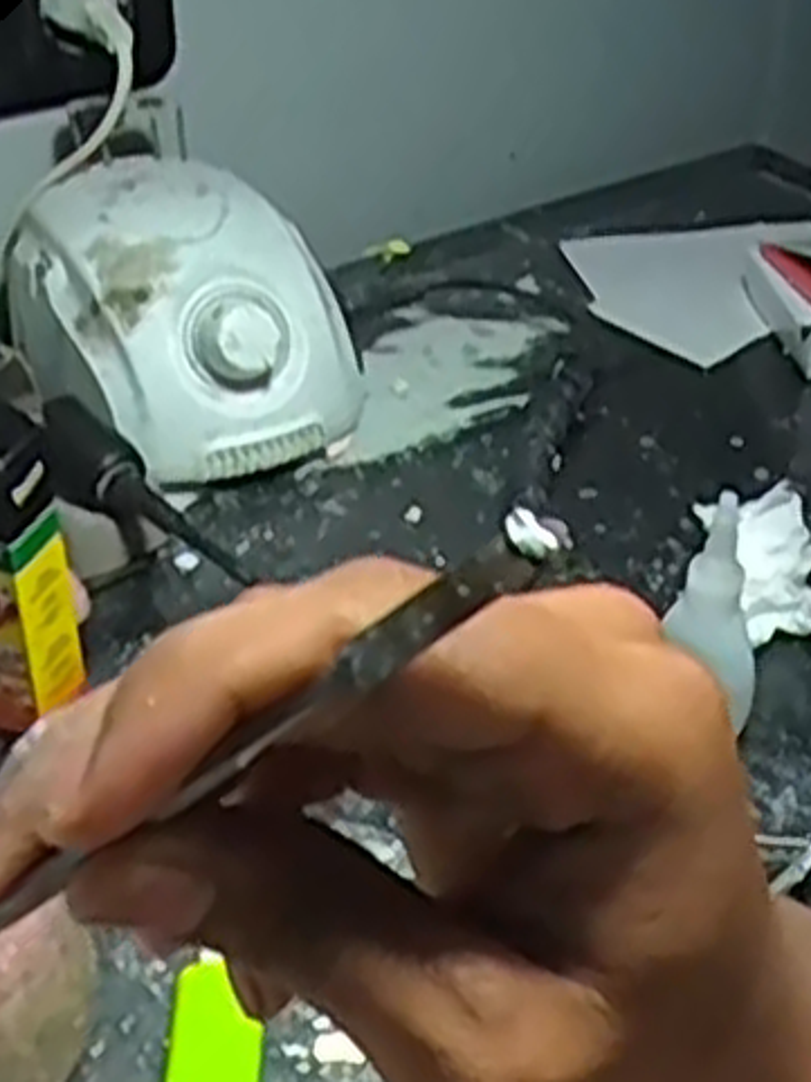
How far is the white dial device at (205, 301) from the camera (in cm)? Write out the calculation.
Opposite edges: (8, 321), (347, 321)
Physical size ≈ 13.2 cm
Size in the image = 347 - 8 = 339 px
Focal length ≈ 1460 px
Depth = focal length × physical size / size in the image = 1460 × 13.2 / 339 = 56.8 cm
